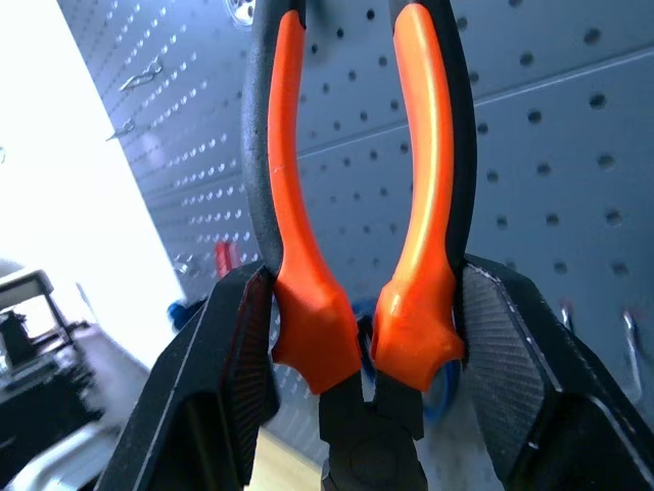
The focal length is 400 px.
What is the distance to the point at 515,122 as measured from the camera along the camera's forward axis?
19.8 cm

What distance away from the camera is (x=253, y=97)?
92 millimetres

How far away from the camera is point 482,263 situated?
84 millimetres

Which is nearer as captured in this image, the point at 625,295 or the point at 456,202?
the point at 456,202

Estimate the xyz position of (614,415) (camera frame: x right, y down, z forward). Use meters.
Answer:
(0.041, 0.024, 0.056)

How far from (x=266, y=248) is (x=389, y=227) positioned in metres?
0.208

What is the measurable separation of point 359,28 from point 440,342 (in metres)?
0.214

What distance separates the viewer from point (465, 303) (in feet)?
0.283

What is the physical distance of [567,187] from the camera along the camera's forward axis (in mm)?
195

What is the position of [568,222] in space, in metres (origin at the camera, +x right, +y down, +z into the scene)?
(0.125, -0.011, 0.201)

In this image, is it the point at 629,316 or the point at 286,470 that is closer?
the point at 629,316

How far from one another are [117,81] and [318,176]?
0.374m

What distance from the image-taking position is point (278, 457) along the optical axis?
0.529m

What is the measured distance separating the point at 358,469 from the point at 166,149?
0.493m

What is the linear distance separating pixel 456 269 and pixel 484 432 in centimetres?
3.3

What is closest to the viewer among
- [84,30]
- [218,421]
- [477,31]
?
[218,421]

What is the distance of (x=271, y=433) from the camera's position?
58.1 cm

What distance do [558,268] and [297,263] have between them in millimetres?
184

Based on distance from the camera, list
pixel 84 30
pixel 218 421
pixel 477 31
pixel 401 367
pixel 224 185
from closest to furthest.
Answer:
pixel 218 421, pixel 401 367, pixel 477 31, pixel 224 185, pixel 84 30

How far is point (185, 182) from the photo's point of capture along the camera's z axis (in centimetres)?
50.2

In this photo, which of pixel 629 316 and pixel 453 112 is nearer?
pixel 453 112

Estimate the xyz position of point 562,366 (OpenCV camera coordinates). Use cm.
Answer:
(3.7, 1.9, 6.1)

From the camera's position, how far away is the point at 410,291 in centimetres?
8.5
